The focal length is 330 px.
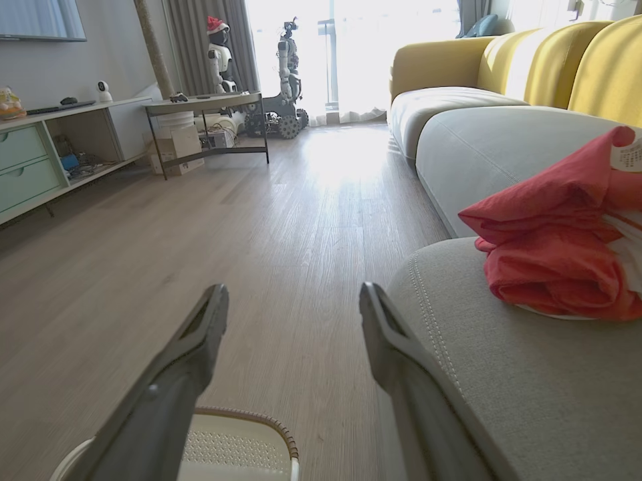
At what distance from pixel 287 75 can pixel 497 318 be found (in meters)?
3.25

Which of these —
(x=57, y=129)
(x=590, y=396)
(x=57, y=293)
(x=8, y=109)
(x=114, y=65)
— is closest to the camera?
(x=590, y=396)

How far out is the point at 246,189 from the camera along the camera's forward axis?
1892 mm

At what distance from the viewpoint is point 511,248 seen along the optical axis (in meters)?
0.31

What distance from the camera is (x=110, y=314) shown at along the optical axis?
0.93 metres

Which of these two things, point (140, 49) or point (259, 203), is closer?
point (259, 203)

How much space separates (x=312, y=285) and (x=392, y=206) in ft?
2.20

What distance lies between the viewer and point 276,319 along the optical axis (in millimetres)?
878

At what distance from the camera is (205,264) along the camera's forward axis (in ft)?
3.82

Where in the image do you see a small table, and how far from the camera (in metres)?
[204, 107], 2.085 metres

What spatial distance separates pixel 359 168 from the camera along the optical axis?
2.09 metres

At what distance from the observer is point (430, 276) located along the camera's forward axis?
1.403 feet

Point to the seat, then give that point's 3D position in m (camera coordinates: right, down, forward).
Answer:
[565, 387], at (0.176, 0.106, 0.254)

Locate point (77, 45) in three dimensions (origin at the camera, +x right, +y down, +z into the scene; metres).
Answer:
(-1.645, -1.328, 2.073)

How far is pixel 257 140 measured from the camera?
10.661 feet

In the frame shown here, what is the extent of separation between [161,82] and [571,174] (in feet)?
10.12

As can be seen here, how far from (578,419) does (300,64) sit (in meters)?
3.95

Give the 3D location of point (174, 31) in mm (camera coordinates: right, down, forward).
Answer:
(-1487, -2132, 3228)

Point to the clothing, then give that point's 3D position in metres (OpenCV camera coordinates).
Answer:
(572, 234), at (0.190, -0.005, 0.268)
